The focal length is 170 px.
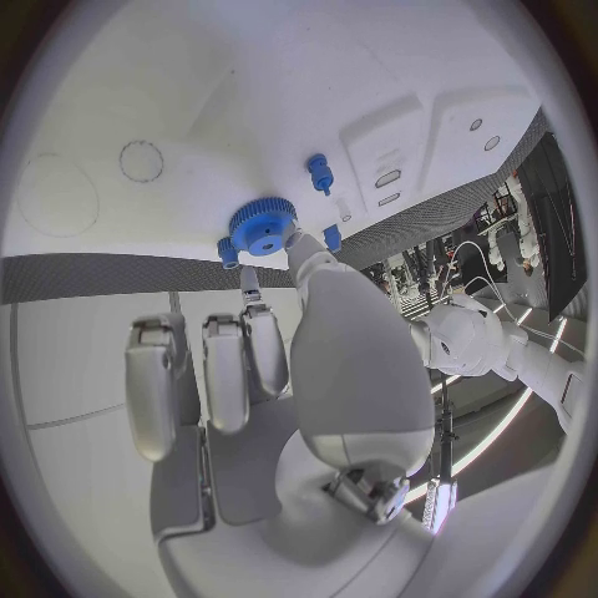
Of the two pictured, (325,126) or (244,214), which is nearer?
(325,126)

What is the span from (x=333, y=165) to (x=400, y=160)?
55mm

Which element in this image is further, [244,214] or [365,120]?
[244,214]

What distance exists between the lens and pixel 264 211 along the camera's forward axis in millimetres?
120

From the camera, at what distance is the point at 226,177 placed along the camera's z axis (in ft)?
0.293

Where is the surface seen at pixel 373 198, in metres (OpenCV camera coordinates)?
(0.079, -0.080, 0.144)

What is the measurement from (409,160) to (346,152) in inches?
2.28

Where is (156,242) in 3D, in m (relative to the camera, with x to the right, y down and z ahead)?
(-0.118, -0.040, 0.114)

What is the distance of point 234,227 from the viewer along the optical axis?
12.7 centimetres

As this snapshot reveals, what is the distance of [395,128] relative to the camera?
71mm

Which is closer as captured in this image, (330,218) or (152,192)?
(152,192)

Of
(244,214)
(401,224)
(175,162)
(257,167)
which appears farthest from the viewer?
(401,224)

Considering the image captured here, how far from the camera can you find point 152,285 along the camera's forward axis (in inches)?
7.42

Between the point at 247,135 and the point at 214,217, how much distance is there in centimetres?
6.5

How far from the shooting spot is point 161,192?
7.5 centimetres

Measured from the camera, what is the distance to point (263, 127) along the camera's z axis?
68 mm

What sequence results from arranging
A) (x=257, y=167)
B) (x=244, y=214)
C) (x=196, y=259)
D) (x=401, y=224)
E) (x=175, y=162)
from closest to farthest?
(x=175, y=162) → (x=257, y=167) → (x=244, y=214) → (x=196, y=259) → (x=401, y=224)

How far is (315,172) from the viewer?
0.316 feet

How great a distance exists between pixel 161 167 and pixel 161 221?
0.144 ft

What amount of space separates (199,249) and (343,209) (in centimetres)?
14.7

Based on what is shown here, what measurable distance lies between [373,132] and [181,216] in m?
0.137

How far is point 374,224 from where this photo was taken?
238 mm

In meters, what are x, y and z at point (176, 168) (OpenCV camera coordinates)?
(-0.064, -0.057, 0.068)
